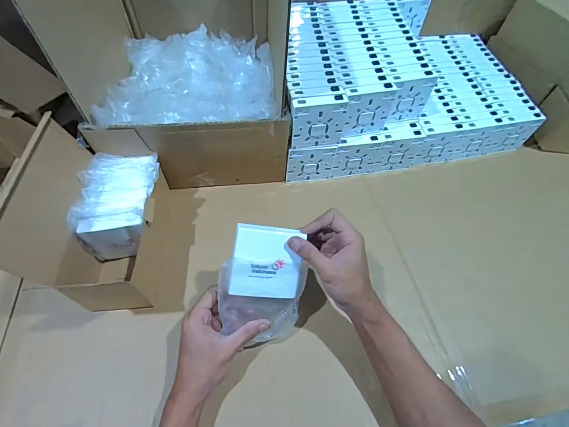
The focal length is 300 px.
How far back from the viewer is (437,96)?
619mm

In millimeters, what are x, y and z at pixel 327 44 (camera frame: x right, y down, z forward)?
(77, -303, 543)

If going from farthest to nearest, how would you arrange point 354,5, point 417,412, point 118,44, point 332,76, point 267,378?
point 354,5 → point 118,44 → point 332,76 → point 267,378 → point 417,412

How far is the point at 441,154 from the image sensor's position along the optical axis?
0.618 metres

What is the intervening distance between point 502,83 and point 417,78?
0.292 metres

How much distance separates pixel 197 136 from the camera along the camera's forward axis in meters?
0.470

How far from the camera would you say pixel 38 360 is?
397 millimetres

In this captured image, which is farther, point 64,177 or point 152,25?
point 152,25

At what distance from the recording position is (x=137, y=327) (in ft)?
1.404

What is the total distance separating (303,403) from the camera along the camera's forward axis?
1.274 ft

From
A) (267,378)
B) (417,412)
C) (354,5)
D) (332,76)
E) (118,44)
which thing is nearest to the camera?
(417,412)

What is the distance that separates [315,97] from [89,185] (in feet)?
1.175

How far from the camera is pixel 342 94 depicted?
0.464 metres

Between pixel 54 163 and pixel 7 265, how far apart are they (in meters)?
0.140

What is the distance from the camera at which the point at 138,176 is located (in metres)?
0.459

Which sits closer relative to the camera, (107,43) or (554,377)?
(554,377)

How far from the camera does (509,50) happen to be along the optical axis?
71.9cm

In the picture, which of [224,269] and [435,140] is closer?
[224,269]

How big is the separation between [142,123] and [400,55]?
1.472ft

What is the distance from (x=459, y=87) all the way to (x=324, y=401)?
0.646 meters

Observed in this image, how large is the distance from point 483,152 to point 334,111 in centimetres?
39.3

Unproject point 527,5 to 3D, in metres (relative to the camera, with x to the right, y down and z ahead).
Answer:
(0.534, -0.455, 0.663)

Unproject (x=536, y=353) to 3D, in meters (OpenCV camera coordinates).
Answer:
(0.370, 0.205, 0.443)
